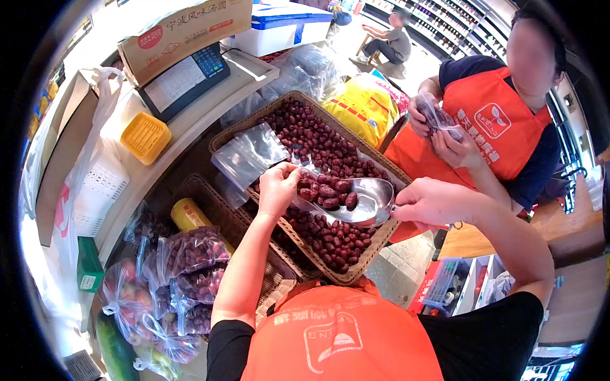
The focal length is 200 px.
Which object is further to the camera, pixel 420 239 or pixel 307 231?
pixel 420 239

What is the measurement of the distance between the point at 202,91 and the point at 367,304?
0.661m

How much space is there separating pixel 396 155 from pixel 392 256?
981mm

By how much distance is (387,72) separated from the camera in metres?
1.904

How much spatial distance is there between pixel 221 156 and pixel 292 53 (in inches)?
21.63

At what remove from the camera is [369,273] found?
1230mm

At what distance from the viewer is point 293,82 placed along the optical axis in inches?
27.01

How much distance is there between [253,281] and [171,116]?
1.660ft

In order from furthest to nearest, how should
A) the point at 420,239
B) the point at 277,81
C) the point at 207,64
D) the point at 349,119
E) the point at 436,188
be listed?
the point at 420,239, the point at 349,119, the point at 277,81, the point at 207,64, the point at 436,188

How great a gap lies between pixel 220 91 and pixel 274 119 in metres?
0.215

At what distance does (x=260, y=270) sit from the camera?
30.8 centimetres

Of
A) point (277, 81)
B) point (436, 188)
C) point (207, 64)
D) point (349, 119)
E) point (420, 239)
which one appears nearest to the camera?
point (436, 188)

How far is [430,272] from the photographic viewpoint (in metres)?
1.205

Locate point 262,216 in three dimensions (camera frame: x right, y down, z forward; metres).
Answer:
(-0.070, 0.042, 0.318)

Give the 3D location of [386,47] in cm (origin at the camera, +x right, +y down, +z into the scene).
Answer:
(88.5, -168.2, 168.2)

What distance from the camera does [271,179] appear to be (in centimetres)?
33.8

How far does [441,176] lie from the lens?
1.524ft

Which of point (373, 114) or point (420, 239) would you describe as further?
point (420, 239)

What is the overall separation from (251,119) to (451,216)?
606mm

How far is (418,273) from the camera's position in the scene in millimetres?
1254

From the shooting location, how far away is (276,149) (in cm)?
60.0

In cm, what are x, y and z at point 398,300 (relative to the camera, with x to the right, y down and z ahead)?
(68.6, 80.8, 116.5)

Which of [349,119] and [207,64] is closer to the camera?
[207,64]
